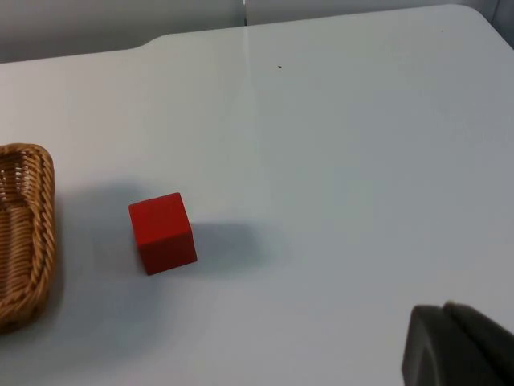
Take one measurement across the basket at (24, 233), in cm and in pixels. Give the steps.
Physical size: about 17.5 cm
Edge pixels: (28, 144), (28, 322)
Apparent size = 322 - 144 = 178 px
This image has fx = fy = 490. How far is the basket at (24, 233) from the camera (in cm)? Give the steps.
Distance = focal length * physical size / apparent size = 490 * 17.5 / 178 = 48.2 cm
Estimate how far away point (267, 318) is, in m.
0.430
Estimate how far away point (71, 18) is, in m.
0.749
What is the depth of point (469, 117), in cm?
59.6
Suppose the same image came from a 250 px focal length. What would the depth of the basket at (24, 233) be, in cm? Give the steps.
Distance = focal length * physical size / apparent size = 250 * 17.5 / 178 = 24.6 cm
